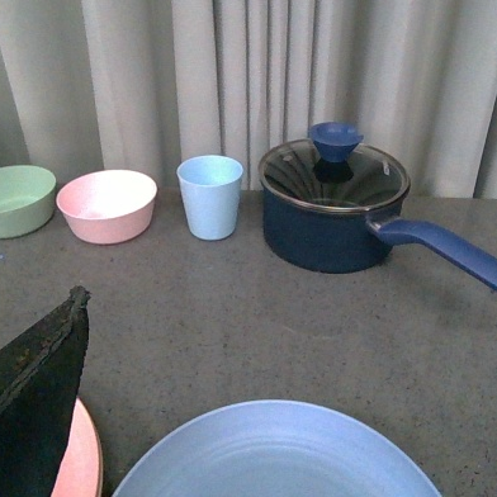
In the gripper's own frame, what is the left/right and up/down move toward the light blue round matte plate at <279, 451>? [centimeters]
It's 1.1 centimeters to the right and 26.7 centimeters down.
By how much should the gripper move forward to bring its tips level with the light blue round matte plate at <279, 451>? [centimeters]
14.5 centimeters along the approach axis.
